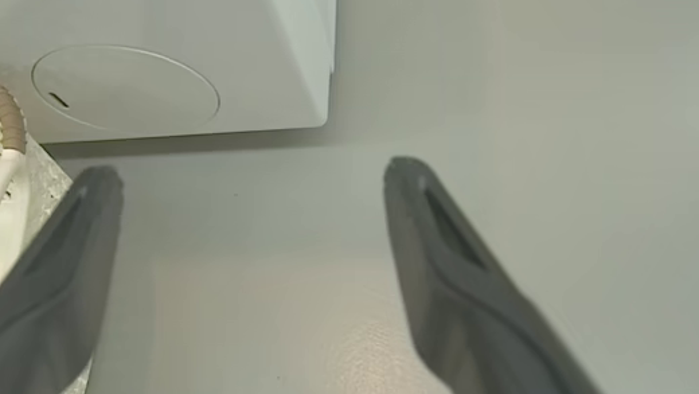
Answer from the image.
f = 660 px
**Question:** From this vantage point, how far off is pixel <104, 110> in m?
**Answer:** About 0.379 m

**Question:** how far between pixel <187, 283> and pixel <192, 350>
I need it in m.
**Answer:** About 0.039 m

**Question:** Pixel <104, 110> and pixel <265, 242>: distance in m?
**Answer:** About 0.126 m

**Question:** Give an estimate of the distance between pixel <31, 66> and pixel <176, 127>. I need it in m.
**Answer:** About 0.096 m

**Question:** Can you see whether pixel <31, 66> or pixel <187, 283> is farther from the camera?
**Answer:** Pixel <187, 283>

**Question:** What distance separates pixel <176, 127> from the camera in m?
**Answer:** About 0.398 m

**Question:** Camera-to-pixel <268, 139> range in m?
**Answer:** About 0.425 m

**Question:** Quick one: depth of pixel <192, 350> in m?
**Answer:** About 0.389 m

